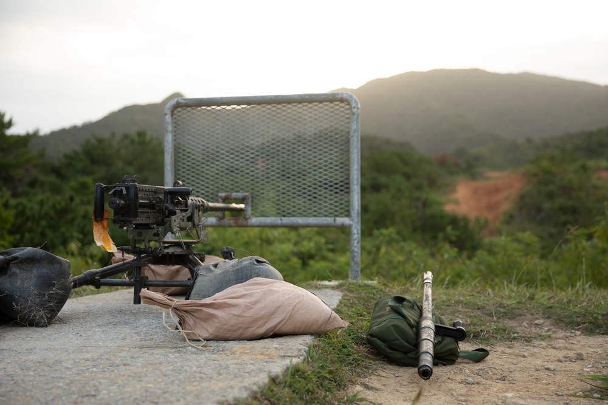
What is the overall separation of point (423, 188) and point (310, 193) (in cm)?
2202

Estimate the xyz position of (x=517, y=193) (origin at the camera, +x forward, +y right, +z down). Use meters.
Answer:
(24.66, 10.13, -0.40)

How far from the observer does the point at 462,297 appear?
14.3ft

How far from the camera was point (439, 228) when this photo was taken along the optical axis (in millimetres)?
13984

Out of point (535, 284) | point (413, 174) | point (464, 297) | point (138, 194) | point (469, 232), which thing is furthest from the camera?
point (413, 174)

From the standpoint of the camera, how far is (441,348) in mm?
2859

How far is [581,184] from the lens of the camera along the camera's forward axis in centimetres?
2033

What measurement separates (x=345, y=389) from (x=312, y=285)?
2.22 meters

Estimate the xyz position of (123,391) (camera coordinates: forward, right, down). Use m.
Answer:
(1.84, -0.64, 0.67)

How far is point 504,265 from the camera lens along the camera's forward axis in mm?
6977

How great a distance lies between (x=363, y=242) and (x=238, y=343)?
8.62 metres

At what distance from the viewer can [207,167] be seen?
4.89m

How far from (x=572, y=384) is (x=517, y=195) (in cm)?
2394

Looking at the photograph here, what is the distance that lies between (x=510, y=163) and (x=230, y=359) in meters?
51.3

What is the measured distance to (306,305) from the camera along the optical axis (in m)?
2.73

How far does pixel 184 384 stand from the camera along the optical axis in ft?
6.32

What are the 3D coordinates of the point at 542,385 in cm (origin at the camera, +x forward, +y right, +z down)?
(260, 119, 92)

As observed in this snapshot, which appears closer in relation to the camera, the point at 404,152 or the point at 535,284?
the point at 535,284

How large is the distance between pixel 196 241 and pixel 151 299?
1.04 meters

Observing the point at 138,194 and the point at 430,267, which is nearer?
the point at 138,194

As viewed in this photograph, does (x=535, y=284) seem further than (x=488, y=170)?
No

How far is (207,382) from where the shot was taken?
196cm

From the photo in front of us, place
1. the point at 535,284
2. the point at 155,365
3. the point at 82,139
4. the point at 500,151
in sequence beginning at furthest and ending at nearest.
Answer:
1. the point at 500,151
2. the point at 82,139
3. the point at 535,284
4. the point at 155,365
